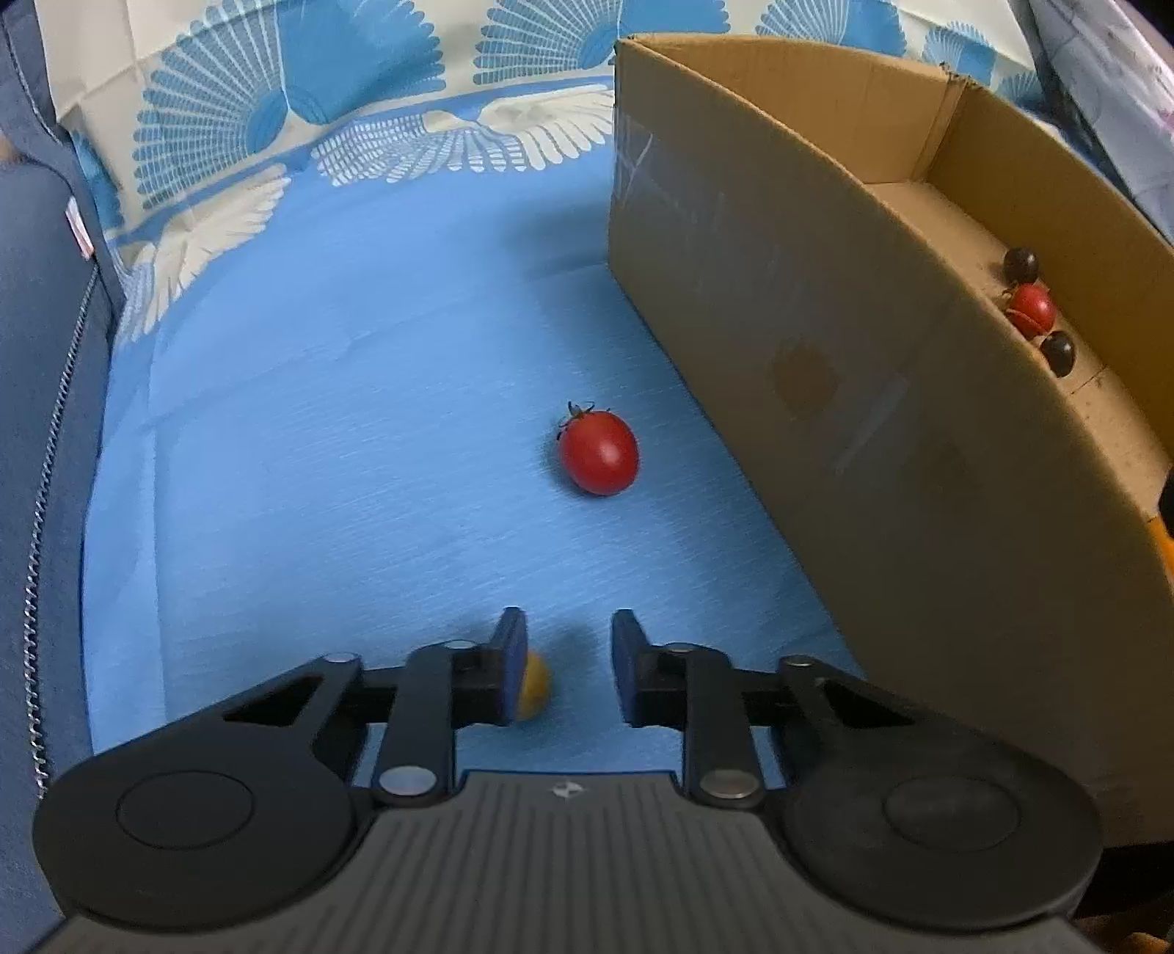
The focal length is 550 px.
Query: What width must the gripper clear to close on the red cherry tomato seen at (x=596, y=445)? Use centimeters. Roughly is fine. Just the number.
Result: 3
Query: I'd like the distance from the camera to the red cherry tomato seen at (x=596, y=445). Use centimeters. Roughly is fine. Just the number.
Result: 21
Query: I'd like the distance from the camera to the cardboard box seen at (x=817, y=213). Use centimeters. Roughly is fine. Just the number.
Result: 13
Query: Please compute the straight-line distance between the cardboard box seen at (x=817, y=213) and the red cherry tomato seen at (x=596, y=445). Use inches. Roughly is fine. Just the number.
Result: 5
